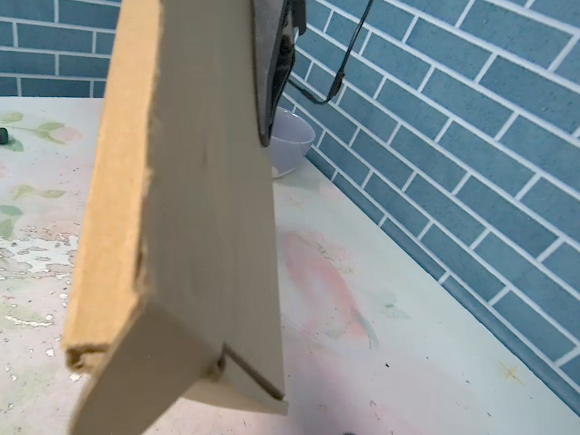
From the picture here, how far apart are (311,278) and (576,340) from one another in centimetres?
31.5

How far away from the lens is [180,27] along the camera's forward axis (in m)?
0.090

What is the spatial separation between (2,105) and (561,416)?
2.703 feet

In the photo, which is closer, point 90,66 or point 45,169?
point 45,169

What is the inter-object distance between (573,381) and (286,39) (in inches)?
20.66

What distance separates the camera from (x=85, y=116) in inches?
21.93

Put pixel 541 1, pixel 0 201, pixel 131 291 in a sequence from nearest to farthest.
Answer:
pixel 131 291
pixel 0 201
pixel 541 1

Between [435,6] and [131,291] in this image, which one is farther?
[435,6]

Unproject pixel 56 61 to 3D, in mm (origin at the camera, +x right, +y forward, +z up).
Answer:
(-407, 594, 255)

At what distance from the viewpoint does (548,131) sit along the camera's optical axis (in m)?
0.518

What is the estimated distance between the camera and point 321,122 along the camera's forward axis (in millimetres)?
755

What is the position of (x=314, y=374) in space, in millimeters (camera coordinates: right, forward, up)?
(21, 379, -149)

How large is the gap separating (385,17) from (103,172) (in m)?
0.667

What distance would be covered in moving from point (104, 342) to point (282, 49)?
23.6cm

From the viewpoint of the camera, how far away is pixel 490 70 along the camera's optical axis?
553 millimetres

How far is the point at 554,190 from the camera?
0.520m

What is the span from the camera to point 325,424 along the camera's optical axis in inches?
13.53

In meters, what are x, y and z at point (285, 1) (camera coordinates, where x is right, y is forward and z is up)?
(-0.005, 0.227, 0.115)

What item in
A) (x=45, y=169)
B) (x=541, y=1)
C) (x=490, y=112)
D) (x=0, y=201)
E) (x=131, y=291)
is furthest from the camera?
(x=490, y=112)

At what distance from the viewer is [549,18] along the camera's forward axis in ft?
1.666

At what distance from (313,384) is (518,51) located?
444 millimetres

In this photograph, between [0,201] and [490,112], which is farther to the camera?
[490,112]

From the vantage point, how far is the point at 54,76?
1.985 feet
